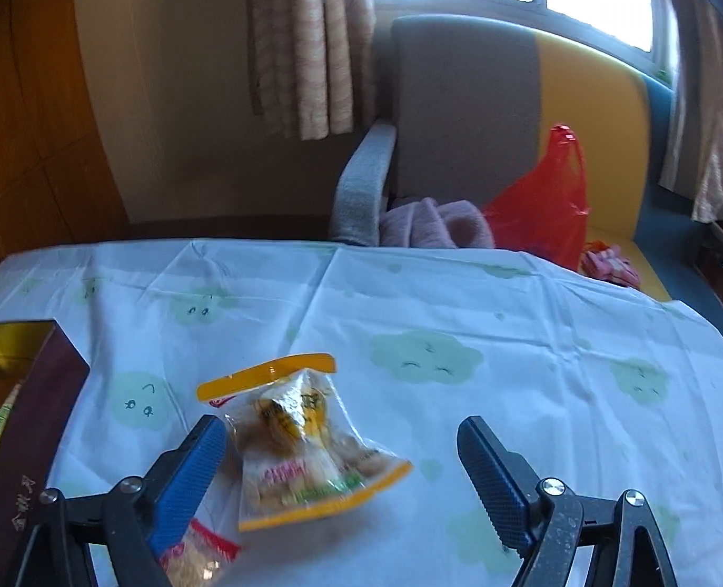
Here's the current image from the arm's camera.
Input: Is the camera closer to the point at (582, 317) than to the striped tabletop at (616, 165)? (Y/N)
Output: I can't find the striped tabletop in this picture.
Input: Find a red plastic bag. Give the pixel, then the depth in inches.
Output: (548, 198), 16.4 inches
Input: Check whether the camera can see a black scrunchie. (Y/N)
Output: N
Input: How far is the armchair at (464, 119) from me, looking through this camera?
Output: 27.6 inches
